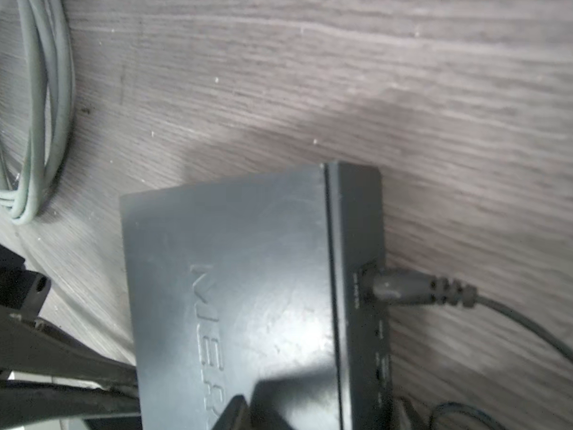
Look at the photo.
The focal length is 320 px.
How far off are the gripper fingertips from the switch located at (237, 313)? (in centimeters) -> 3.8 centimeters
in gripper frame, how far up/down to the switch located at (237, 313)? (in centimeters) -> up: 2.6 centimeters
